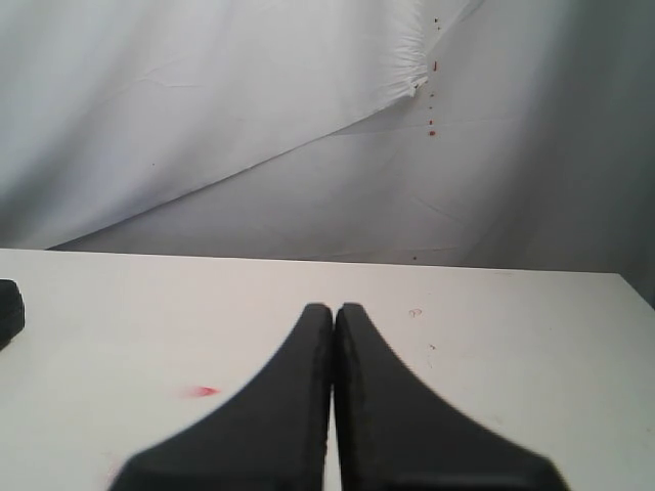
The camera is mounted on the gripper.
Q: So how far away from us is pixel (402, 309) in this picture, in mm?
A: Approximately 592 mm.
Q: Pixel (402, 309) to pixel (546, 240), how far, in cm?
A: Approximately 51.0 cm.
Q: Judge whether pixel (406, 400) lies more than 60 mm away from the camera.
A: Yes.
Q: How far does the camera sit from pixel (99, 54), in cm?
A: Approximately 88.9 cm.
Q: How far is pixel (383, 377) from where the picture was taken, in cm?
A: Approximately 8.2 cm.
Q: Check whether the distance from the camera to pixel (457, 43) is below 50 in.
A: Yes.
